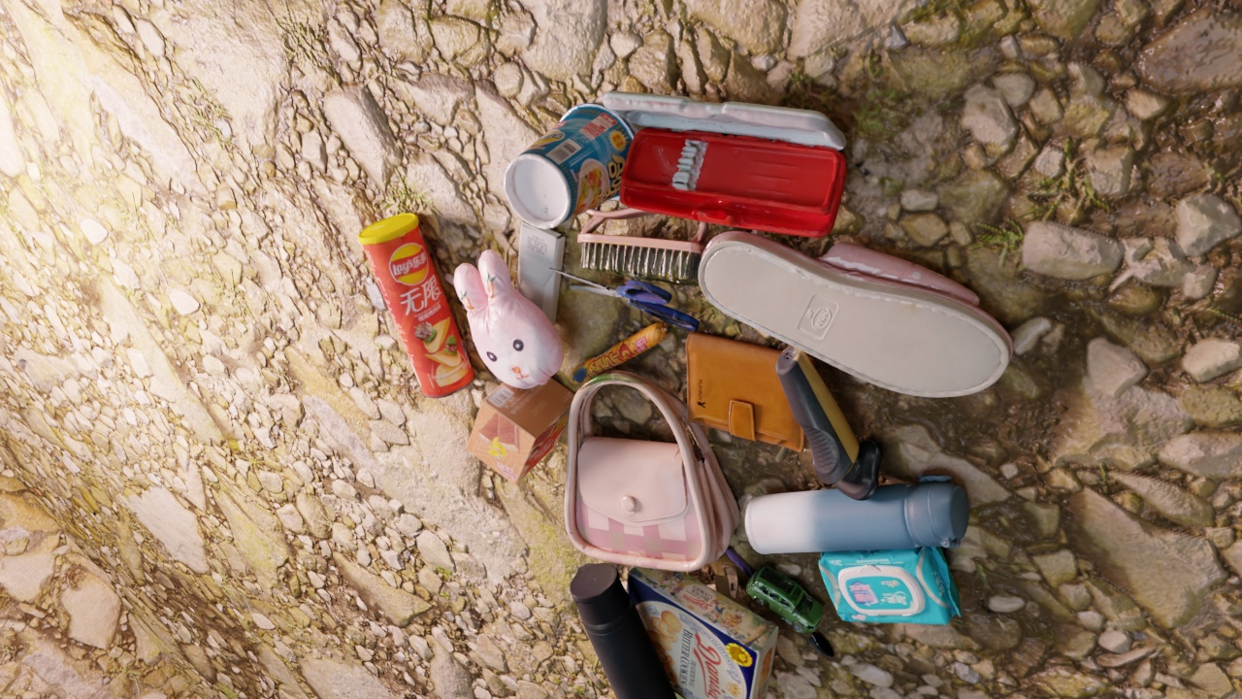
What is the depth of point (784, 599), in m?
0.993
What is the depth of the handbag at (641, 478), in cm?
100.5
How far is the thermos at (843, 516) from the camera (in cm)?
89.0
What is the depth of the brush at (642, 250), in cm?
85.6
